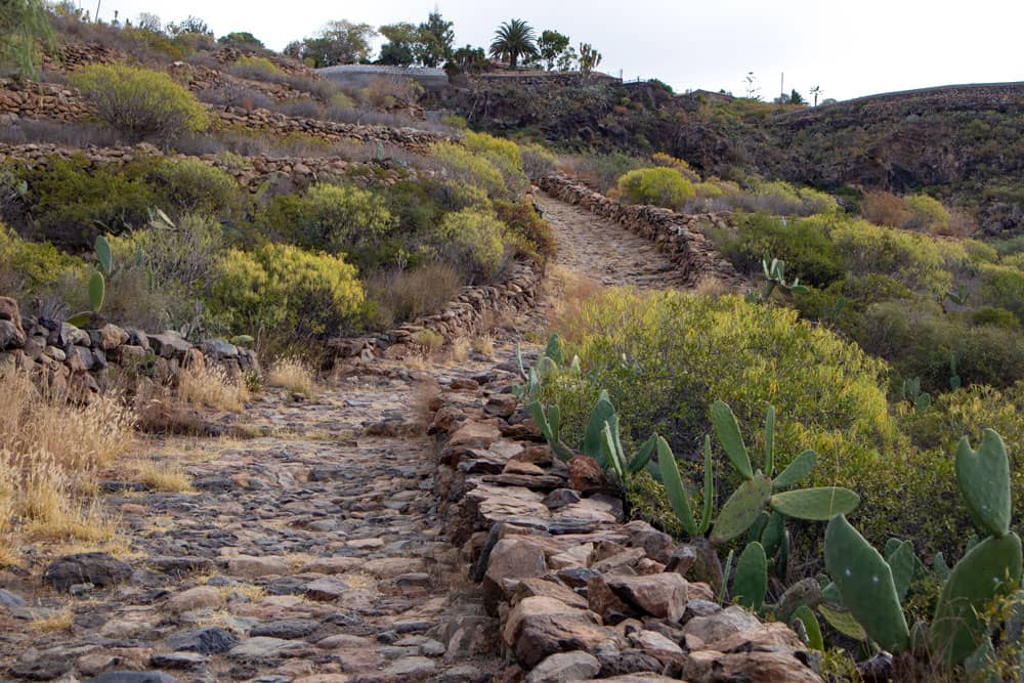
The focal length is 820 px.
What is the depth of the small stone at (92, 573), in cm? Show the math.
Edges: (42, 577), (132, 569)
True size ≈ 40.5 cm
Apparent size = √((132 - 42)² + (577 - 569)²) = 90 px
Depth = focal length × true size / apparent size = 820 × 40.5 / 90 = 369.0 cm
